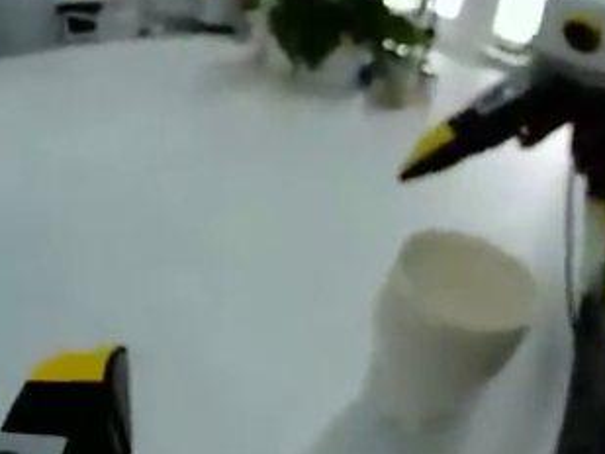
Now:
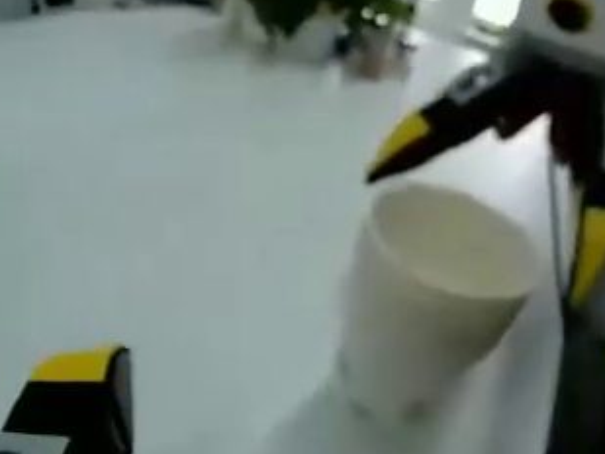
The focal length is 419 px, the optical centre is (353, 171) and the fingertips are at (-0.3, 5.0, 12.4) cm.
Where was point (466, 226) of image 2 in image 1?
[479, 261]
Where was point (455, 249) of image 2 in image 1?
[468, 281]
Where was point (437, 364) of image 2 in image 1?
[451, 384]
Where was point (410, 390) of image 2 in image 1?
[428, 406]
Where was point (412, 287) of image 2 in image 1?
[432, 317]
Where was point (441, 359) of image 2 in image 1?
[455, 379]
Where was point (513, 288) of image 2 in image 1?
[515, 314]
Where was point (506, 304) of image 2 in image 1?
[508, 334]
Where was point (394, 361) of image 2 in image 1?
[417, 378]
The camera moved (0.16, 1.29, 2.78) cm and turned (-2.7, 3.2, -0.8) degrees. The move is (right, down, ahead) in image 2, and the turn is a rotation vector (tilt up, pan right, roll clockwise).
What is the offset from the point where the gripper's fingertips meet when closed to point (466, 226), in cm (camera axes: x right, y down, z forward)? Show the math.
Same point in image 1: (479, 261)
Lens distortion: too large to triangulate
Depth ≈ 17.4 cm
Right of the camera ≈ 4.9 cm
Down from the camera ≈ 2.3 cm
From the fingertips = (right, down, depth) - fingertips = (4.9, 2.3, 17.4) - (-0.3, 5.0, 12.4) = (5.2, -2.7, 5.0) cm
Between the fingers? no
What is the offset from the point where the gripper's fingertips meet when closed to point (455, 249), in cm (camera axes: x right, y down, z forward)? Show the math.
Same point in image 1: (468, 281)
Lens distortion: too large to triangulate
Depth ≈ 17.0 cm
Right of the camera ≈ 4.3 cm
Down from the camera ≈ 3.3 cm
From the fingertips = (right, down, depth) - fingertips = (4.3, 3.3, 17.0) - (-0.3, 5.0, 12.4) = (4.6, -1.7, 4.6) cm
Between the fingers? no
